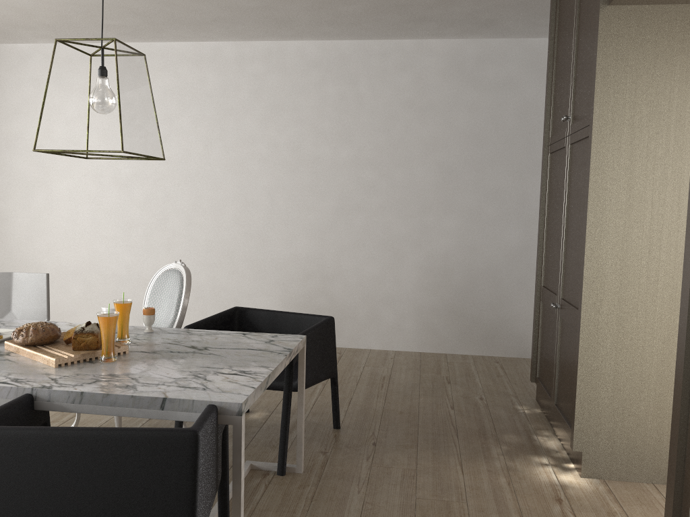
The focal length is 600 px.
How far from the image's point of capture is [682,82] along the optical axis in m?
2.34

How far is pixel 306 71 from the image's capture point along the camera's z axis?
4.59 meters

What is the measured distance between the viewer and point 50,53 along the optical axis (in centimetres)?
486

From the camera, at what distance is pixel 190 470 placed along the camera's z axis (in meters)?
1.37

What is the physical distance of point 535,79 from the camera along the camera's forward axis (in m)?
4.37

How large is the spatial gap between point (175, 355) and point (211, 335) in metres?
0.34

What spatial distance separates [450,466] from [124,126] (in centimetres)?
190

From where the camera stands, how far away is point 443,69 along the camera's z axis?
4453mm

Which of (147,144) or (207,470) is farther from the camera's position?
(147,144)

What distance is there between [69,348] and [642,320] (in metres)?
2.19

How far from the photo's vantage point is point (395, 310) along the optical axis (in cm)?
465

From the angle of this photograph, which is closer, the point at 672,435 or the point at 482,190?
the point at 672,435

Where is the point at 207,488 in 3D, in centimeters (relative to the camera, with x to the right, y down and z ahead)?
(-34, 58, 149)

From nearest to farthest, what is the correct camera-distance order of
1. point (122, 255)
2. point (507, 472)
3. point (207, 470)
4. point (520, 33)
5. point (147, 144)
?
point (207, 470) → point (147, 144) → point (507, 472) → point (520, 33) → point (122, 255)

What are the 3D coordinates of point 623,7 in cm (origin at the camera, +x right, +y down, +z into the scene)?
(109, -99, 235)

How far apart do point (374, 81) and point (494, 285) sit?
1.80m

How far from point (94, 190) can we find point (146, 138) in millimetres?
3191

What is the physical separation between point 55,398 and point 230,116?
3376mm

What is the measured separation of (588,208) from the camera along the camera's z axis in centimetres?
243

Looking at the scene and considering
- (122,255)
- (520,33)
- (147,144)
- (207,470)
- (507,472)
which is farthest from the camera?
(122,255)

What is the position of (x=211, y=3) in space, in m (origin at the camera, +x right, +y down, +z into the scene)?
(-0.85, -1.61, 3.78)

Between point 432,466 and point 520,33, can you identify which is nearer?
point 432,466

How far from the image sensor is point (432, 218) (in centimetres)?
455
